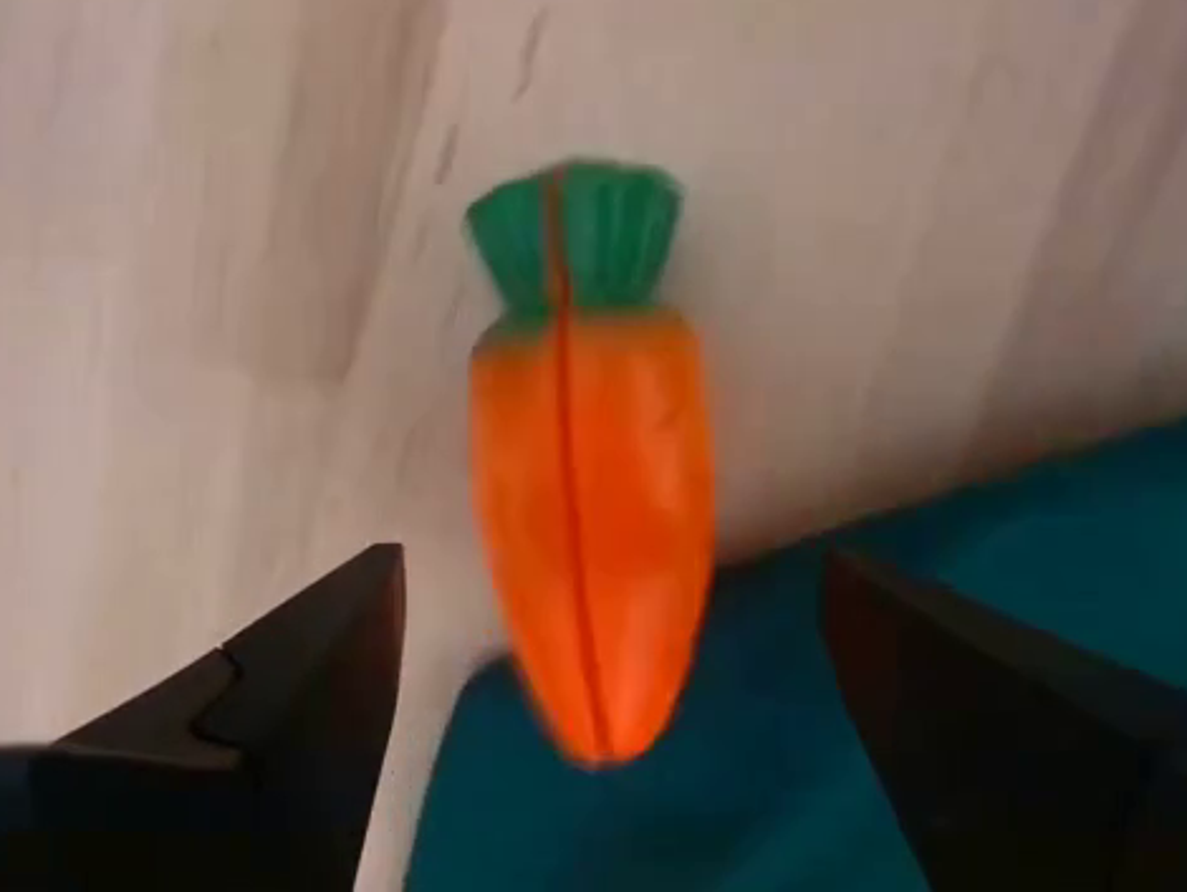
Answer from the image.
- the carrot seen at (592, 446) actual length: 9.1 cm
- gripper opening for the carrot seen at (592, 446): 3.6 cm
